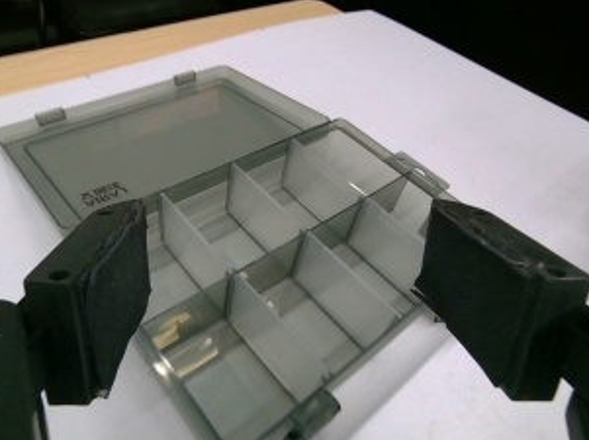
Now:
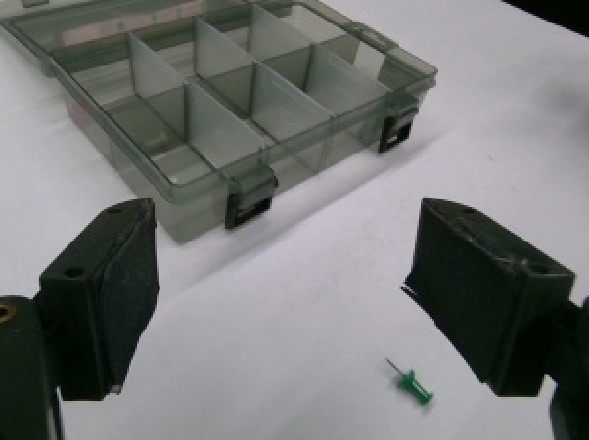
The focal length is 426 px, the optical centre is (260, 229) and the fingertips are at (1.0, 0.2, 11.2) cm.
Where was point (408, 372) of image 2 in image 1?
out of view
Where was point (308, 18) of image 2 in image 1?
[348, 146]
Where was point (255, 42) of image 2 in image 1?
[295, 189]
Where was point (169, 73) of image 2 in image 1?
[208, 250]
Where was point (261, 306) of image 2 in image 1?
out of view
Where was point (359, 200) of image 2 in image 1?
[420, 392]
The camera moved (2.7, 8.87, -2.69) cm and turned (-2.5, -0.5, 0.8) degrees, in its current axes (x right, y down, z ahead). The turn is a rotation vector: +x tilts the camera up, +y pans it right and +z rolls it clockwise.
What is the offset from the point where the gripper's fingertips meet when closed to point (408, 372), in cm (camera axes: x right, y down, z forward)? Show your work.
In image 1: out of view, so can't triangulate
Depth by eye ≈ 18.0 cm
Right of the camera = (x − centre x) × depth / focal length = (408 − 260) × 18.0 / 426 = 6.3 cm
Down from the camera = (y − centre y) × depth / focal length = (372 − 229) × 18.0 / 426 = 6.0 cm
From the fingertips = (right, down, depth) − fingertips = (6.3, 6.0, 18.0) − (1.0, 0.2, 11.2) = (5.3, 5.8, 6.8) cm
Would the fingertips close on that exact spot? no
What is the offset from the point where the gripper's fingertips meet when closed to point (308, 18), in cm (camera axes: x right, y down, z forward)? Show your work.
In image 1: (348, 146)
Lens distortion: small
Corrected for the turn = (348, 146) rotated by (2.5, 0.5, -0.8) degrees = (351, 125)
Parallax in y = 125 − 18 = 107 px
Pixels from centre = 125 − 229 = -104 px
Depth = (focal length × move down − pixels from centre × move ahead) / parallax = (426 × 8.87 − (-104) × (-2.69)) / 107 = (3778.62 − 279.76) / 107 = 3498.86 / 107 = 32.7 cm
Right of the camera = (x − centre x) × depth / focal length = (308 − 260) × 32.7 / 426 = 3.7 cm
Down from the camera = (y − centre y) × depth / focal length = (18 − 229) × 32.7 / 426 = -16.2 cm
From the fingertips = (right, down, depth) − fingertips = (3.7, -16.2, 32.7) − (1.0, 0.2, 11.2) = (2.7, -16.4, 21.5) cm
Would the fingertips close on that exact spot? no
